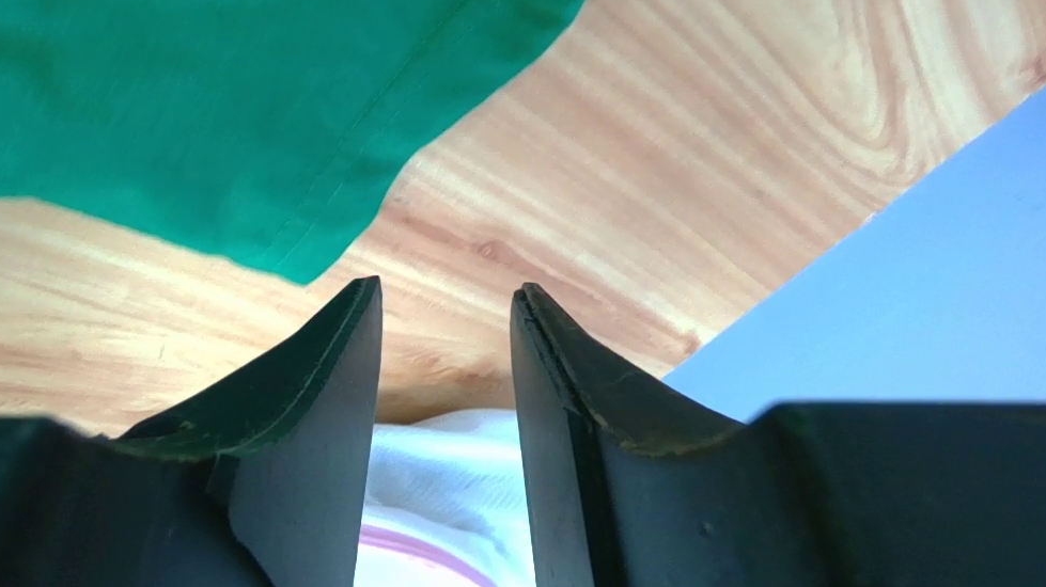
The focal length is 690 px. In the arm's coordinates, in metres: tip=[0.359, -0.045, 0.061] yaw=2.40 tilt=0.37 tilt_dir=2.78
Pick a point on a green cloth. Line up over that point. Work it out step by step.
Green cloth: at (153, 28)
Where the gripper would land: (386, 166)
Gap right in the picture: about -0.045 m
Gap up in the picture: about 0.048 m
Picture right, in the arm's axes = (cos(yaw), sin(yaw)) = (cos(2.40), sin(2.40)) = (-0.737, 0.675)
Picture up, in the arm's axes = (-sin(yaw), cos(yaw)) = (-0.675, -0.737)
Move = gap right * picture right + gap up * picture up = -0.045 * (-0.737, 0.675) + 0.048 * (-0.675, -0.737) = (0.001, -0.066) m
Goal = tip + move = (0.359, -0.045) + (0.001, -0.066) = (0.360, -0.111) m
Length of the move = sqrt(0.001^2 + (-0.066)^2) = 0.066 m
Lined up before the move (within 0.02 m)? 0.066 >= 0.02, so no
